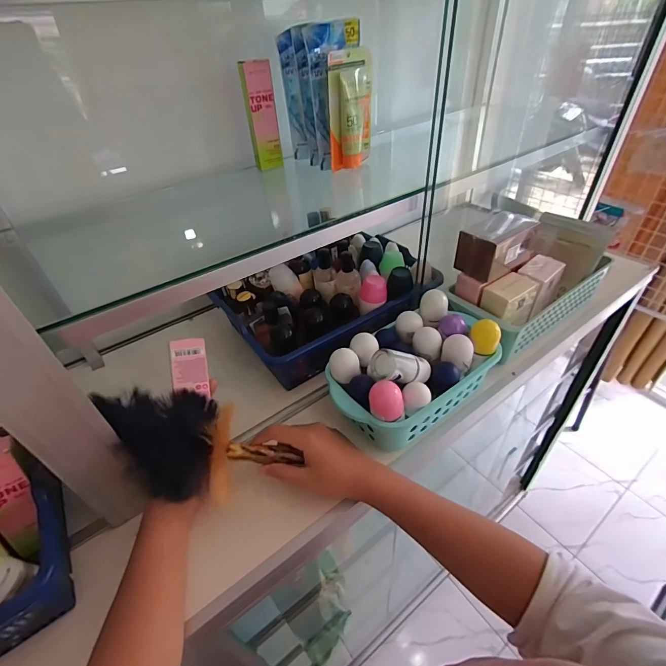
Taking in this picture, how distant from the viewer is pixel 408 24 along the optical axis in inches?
34.13

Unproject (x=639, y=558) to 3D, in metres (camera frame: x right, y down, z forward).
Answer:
(1.018, 0.749, 1.195)

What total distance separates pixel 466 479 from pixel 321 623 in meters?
0.766

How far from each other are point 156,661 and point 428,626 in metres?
1.135

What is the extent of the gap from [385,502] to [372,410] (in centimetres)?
10.1

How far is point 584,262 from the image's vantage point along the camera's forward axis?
572mm

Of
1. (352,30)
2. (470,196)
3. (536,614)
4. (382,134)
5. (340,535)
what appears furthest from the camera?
(340,535)

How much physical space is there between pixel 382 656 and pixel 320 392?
3.555 feet

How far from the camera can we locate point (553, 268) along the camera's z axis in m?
0.545

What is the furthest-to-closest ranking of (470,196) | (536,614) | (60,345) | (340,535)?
1. (340,535)
2. (470,196)
3. (60,345)
4. (536,614)

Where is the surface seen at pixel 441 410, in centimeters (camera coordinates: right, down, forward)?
(14.2, 10.2, 47.1)

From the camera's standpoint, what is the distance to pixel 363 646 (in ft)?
3.635

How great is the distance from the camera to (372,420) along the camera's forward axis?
1.360ft

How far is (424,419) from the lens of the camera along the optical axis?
17.73 inches

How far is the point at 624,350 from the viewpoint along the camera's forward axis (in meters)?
1.452

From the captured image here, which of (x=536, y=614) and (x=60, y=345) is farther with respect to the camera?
(x=60, y=345)

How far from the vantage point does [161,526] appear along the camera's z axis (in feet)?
1.205

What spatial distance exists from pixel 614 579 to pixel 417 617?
2.118 feet

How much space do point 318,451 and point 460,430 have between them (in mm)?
1264

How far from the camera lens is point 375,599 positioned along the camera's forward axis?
46.40 inches

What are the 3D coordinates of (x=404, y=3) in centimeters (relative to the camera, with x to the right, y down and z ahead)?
(16.6, -76.7, 84.0)

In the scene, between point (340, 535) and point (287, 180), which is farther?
point (340, 535)

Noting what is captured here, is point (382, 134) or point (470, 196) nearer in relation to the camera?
point (470, 196)
